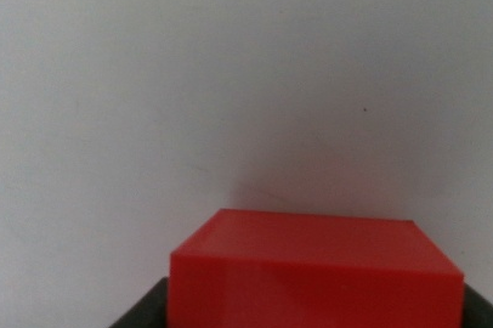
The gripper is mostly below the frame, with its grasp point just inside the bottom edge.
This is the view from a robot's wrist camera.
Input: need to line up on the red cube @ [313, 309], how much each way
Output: 0.0 inches right, 0.7 inches up
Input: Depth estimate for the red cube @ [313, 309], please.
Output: 3.6 inches
